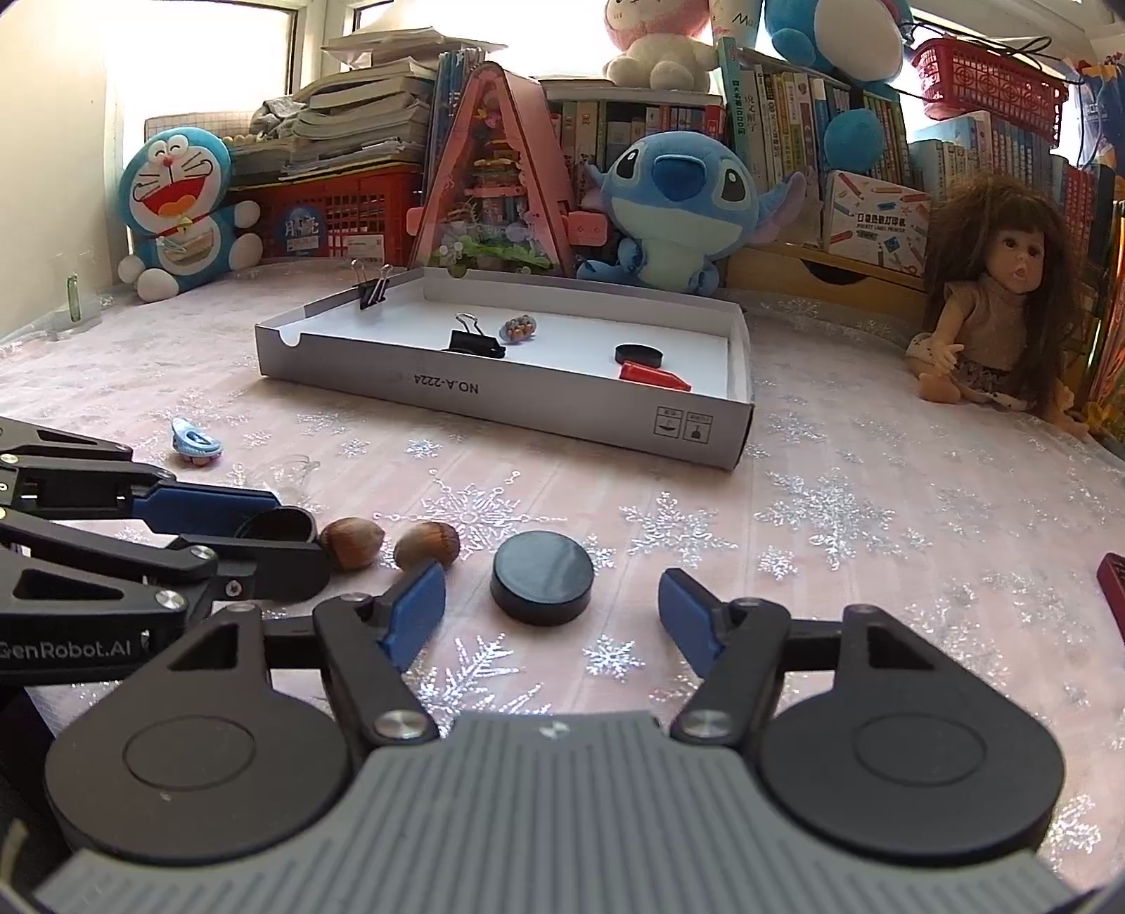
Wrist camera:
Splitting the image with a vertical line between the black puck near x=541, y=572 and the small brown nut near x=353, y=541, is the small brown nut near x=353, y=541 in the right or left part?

left

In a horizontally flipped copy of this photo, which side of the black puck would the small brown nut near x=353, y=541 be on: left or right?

right

